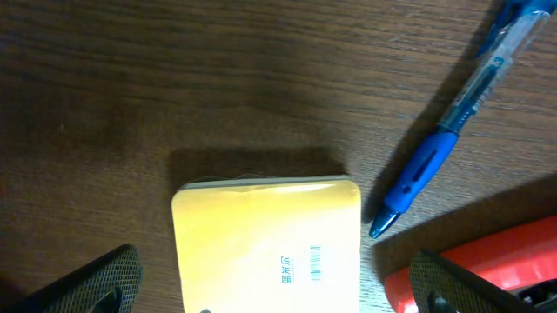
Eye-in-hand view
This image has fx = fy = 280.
Calculate the end-effector-frame translation, excluding approach, that aligns the gripper with the blue pen @ x=525, y=14. (Unit: cm) About 9.9 cm to the right and 7.6 cm up.
Along the approach direction, how far is the blue pen @ x=525, y=14 past the fingertips, in cm? Approx. 5.4 cm.
